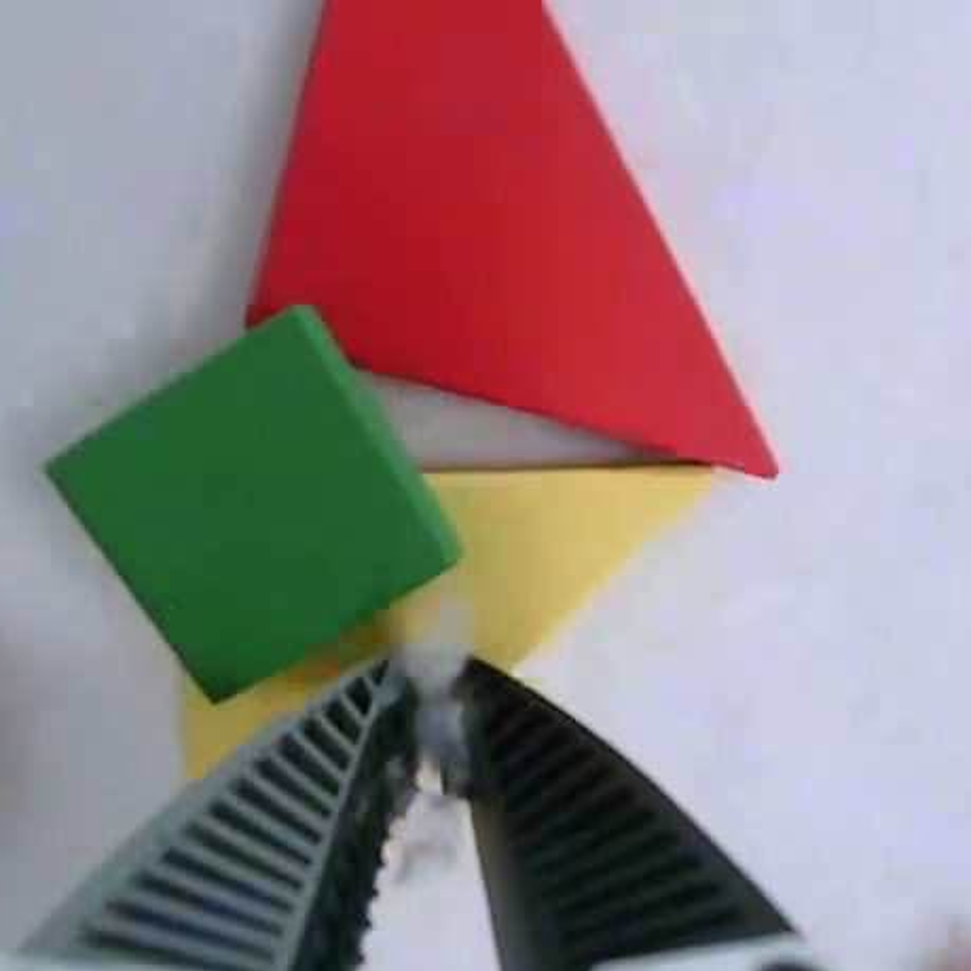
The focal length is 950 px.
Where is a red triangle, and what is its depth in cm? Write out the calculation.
Pixel: (474, 235)
Edge pixels: (504, 404), (590, 95)
Apparent size = √((590 − 504)² + (404 − 95)²) = 321 px
Actual size ≈ 3.6 cm
Depth = focal length × actual size / apparent size = 950 × 3.6 / 321 = 10.7 cm
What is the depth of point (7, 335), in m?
0.124
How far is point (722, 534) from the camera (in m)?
0.124
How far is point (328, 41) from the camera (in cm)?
10.7
